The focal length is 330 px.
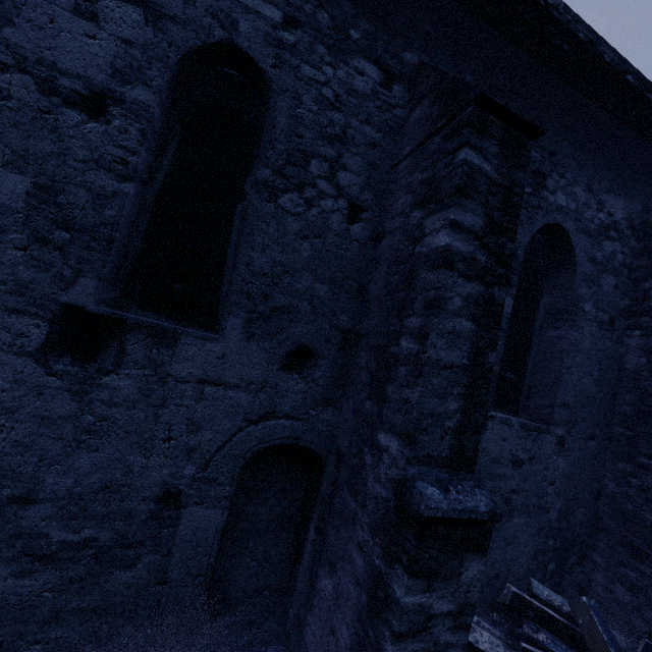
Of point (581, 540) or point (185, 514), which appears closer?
point (185, 514)

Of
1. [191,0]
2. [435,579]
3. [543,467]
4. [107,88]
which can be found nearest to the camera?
[435,579]

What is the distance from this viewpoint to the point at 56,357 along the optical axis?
101 inches

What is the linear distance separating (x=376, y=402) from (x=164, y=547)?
7.39ft

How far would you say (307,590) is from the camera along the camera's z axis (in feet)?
9.92

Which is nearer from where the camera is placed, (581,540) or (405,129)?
(405,129)

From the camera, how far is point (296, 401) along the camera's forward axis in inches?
127

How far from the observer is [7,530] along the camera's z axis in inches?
98.1

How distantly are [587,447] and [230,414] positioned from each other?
16.3 ft

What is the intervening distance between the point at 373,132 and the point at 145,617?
4.94 m

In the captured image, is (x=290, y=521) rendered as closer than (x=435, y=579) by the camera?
No

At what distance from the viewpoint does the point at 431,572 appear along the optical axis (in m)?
1.98

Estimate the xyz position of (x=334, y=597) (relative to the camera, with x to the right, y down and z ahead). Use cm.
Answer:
(7, 215, 258)

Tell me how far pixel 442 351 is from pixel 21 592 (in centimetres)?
370

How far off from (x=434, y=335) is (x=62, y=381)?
9.49ft

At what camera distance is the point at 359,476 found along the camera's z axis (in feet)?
8.84

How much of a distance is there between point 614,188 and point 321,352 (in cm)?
503

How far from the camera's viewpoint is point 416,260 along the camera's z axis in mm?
2668

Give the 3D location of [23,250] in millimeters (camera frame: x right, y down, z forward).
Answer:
(-2309, -580, 2492)

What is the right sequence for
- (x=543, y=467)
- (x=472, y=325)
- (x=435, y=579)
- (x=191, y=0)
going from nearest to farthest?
(x=435, y=579)
(x=472, y=325)
(x=191, y=0)
(x=543, y=467)

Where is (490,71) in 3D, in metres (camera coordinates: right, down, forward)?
(2.00, -3.08, 3.95)

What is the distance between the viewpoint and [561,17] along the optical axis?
356 cm

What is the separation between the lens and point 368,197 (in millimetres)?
3443
